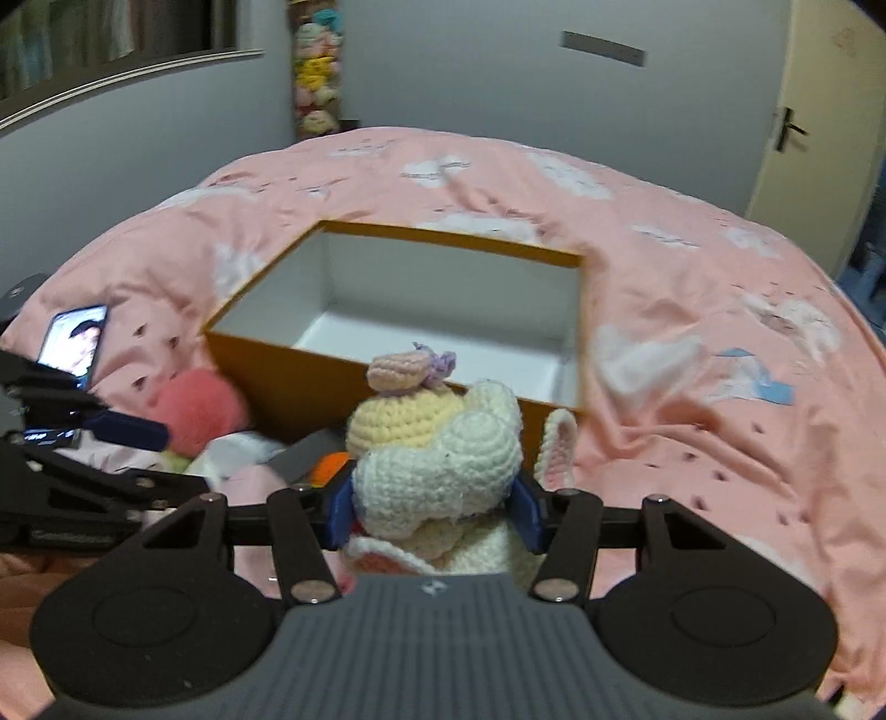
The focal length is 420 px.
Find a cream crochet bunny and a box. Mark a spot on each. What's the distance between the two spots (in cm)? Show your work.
Cream crochet bunny: at (441, 456), depth ≈ 11.2 cm
Box: at (352, 293), depth ≈ 49.8 cm
Gap across the image ≈ 15.8 cm
Depth gap = 49.8 - 11.2 = 38.6 cm
Total distance = sqrt(gap across the image^2 + depth gap^2) = sqrt(15.8^2 + 38.6^2) = 41.7 cm
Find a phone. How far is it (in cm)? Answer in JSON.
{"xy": [81, 323], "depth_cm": 28.3}
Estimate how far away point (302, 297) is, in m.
0.443
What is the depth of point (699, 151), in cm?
155.9
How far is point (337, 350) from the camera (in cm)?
44.7
